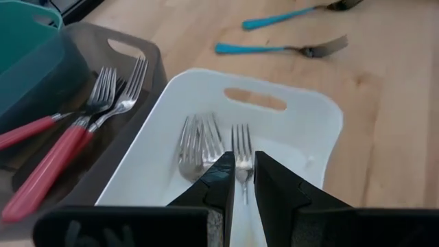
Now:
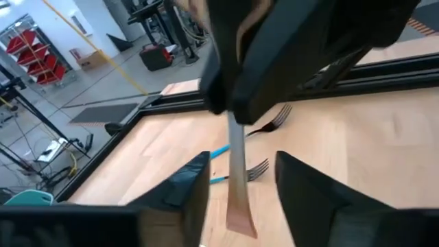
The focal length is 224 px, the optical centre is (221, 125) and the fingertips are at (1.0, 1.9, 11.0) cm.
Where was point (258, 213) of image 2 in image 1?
[325, 91]
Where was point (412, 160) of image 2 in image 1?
out of view
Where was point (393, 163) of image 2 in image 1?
out of view
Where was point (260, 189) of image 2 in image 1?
[327, 68]
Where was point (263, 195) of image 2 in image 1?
[330, 75]
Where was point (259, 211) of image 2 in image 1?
[328, 90]
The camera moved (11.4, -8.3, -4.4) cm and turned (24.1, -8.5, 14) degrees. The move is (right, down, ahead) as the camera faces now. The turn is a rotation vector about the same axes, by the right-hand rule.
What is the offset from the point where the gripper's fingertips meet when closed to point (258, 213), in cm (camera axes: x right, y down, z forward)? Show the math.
In image 1: (325, 91)
Lens distortion: small
Corrected for the turn = (325, 91) rotated by (-24.1, 8.5, -14) degrees = (368, 156)
Parallax in x = 368 - 258 = 110 px
Pixels from centre = 368 - 221 = 147 px
Depth = (focal length * move right - pixels from centre * move ahead) / parallax = (224 * 11.4 - 147 * (-4.4)) / 110 = (2553.6 - (-646.8)) / 110 = 3200.4 / 110 = 29.1 cm
Right of the camera = (x - centre x) * depth / focal length = (258 - 221) * 29.1 / 224 = 4.8 cm
Down from the camera = (y - centre y) * depth / focal length = (213 - 125) * 29.1 / 224 = 11.4 cm
From the fingertips = (right, down, depth) - fingertips = (4.8, 11.4, 29.1) - (1.0, 1.9, 11.0) = (3.8, 9.5, 18.1) cm
Between the fingers? no
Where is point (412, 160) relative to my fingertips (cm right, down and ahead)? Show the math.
In image 1: out of view, so can't triangulate
Depth by eye ~ 26.4 cm
Right of the camera ~ 22.9 cm
Down from the camera ~ 4.2 cm
From the fingertips = (right, down, depth) - fingertips = (22.9, 4.2, 26.4) - (1.0, 1.9, 11.0) = (21.9, 2.3, 15.4) cm
Between the fingers? no
